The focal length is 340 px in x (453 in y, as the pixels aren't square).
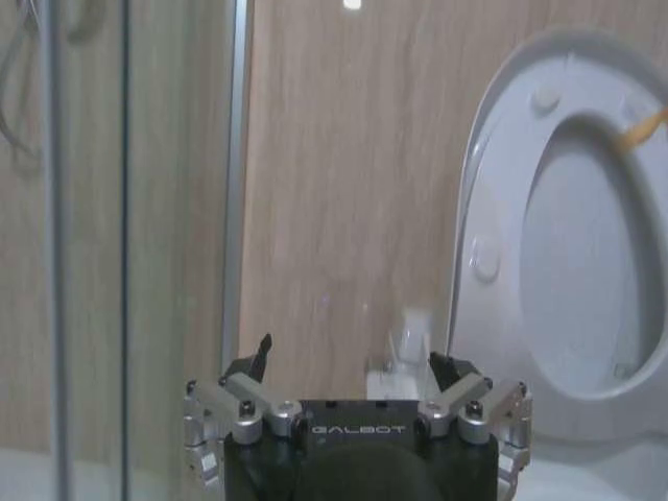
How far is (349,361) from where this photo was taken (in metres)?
0.780

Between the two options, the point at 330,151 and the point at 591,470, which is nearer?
the point at 591,470

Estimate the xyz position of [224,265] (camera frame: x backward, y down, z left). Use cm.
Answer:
(-75.5, 1.4, 24.8)

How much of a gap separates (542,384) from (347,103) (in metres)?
0.555

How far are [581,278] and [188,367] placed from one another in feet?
2.409

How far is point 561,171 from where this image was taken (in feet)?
1.738

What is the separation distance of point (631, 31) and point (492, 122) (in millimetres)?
517

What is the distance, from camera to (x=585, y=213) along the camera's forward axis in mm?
528

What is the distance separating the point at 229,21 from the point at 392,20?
0.355 m

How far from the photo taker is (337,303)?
0.776 metres

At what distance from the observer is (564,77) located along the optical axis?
513 millimetres

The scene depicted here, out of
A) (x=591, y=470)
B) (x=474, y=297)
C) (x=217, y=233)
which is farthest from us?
(x=217, y=233)

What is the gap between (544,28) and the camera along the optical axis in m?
0.744

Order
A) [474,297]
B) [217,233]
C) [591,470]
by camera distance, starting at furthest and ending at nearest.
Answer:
[217,233], [591,470], [474,297]

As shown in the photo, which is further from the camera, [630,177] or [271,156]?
[271,156]

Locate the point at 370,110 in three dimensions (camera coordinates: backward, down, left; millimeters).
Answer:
(-761, -248, -76)

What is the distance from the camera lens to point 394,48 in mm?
755

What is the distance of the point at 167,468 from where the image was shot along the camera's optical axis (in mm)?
718

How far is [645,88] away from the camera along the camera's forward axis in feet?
1.652

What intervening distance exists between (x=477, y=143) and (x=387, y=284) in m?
0.331

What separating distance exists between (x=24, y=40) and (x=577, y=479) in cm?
126.0

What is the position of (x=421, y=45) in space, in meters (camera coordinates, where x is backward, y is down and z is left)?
(-0.755, -0.356, -0.191)

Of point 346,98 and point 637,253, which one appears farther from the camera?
point 346,98
